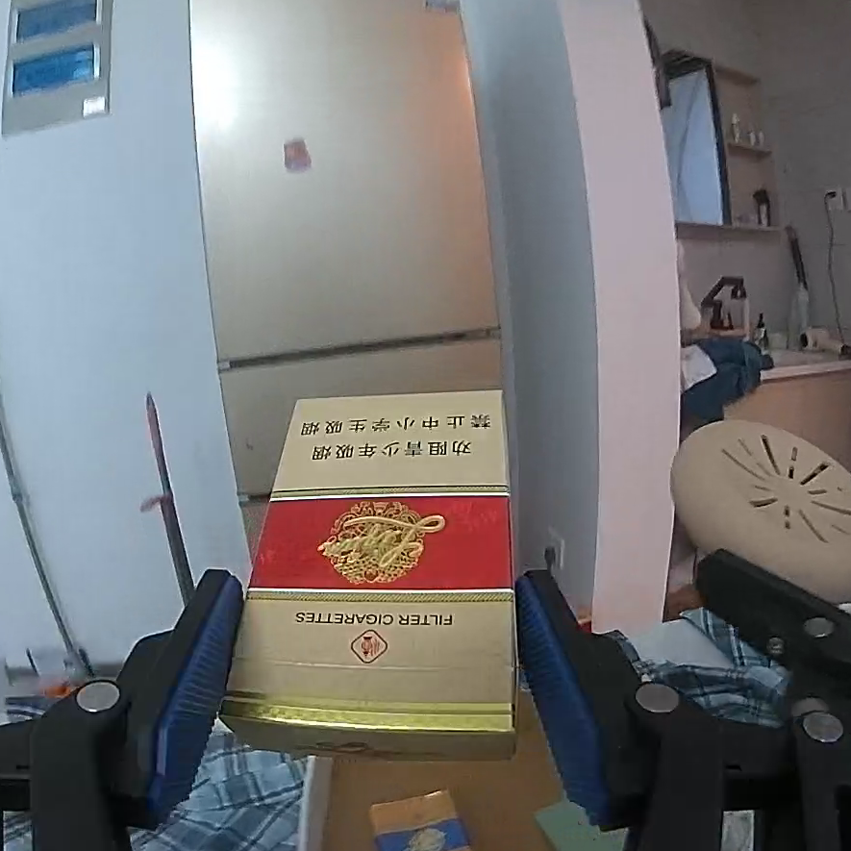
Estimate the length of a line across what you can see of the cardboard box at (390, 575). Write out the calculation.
Real size ≈ 5.4 cm
Edge pixels: (252, 575), (512, 575)
Size in the image = 512 − 252 = 260 px
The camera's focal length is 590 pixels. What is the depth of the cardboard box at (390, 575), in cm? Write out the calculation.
Distance from the camera = focal length × real size ÷ size in the image = 590 × 5.4 ÷ 260 = 12.3 cm
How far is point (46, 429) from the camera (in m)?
1.456
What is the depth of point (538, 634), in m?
0.100
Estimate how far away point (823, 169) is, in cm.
150.7
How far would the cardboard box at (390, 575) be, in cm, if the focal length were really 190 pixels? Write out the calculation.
Distance from the camera = focal length × real size ÷ size in the image = 190 × 5.4 ÷ 260 = 3.9 cm
